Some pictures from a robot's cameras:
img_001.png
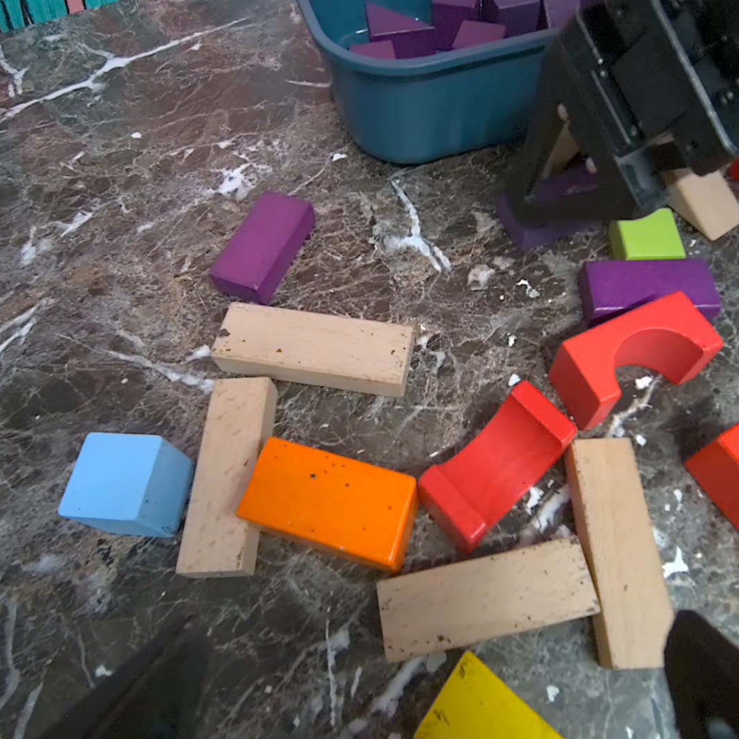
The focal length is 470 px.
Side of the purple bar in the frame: left.
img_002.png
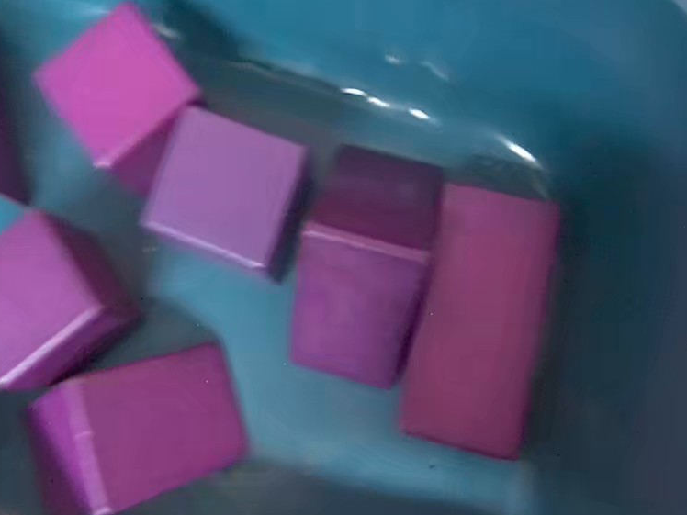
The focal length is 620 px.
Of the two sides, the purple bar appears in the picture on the right.
